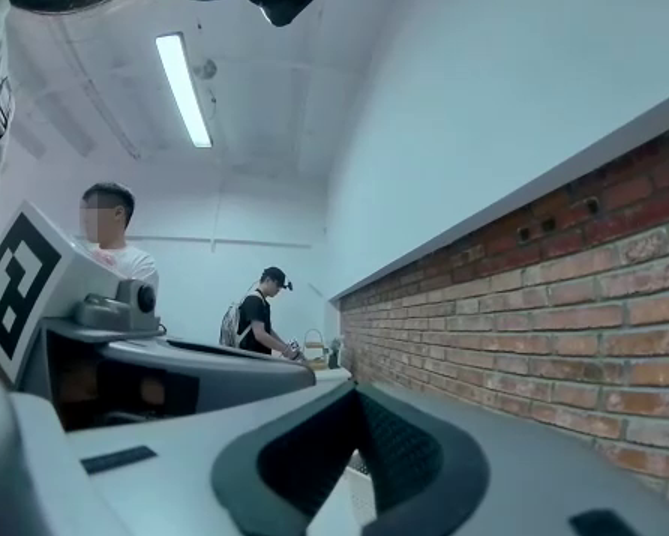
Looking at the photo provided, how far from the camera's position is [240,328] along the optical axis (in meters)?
1.723

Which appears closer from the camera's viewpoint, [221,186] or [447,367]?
[447,367]

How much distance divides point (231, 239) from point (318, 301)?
51.81 inches

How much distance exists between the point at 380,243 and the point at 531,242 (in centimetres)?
73.3

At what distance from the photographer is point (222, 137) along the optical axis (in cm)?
234.7

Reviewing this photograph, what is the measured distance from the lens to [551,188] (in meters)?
0.350

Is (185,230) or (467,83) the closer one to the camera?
(467,83)

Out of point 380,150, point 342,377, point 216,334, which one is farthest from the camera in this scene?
point 216,334

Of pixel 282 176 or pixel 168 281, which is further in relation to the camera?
pixel 282 176

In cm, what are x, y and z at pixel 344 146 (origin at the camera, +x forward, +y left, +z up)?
(209.2, -7.5, 119.4)

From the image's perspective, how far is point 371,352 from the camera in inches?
61.55

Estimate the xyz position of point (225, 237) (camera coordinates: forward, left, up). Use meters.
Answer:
(2.725, 1.350, 0.374)

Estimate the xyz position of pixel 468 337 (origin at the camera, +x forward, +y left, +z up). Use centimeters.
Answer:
(66.2, -44.8, -23.3)

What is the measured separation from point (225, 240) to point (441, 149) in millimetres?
2681

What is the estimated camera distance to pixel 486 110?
0.435 meters

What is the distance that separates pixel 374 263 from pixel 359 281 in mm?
285

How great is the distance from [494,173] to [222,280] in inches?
110.49

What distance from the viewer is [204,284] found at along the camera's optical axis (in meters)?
2.583

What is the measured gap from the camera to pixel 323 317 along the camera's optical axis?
2.722 meters

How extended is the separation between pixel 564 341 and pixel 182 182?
3.763m

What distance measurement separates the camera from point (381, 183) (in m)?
1.141

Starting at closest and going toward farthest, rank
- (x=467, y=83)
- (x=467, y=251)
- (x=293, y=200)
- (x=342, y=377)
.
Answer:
(x=467, y=83) < (x=467, y=251) < (x=342, y=377) < (x=293, y=200)

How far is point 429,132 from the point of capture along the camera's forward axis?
69.8 centimetres
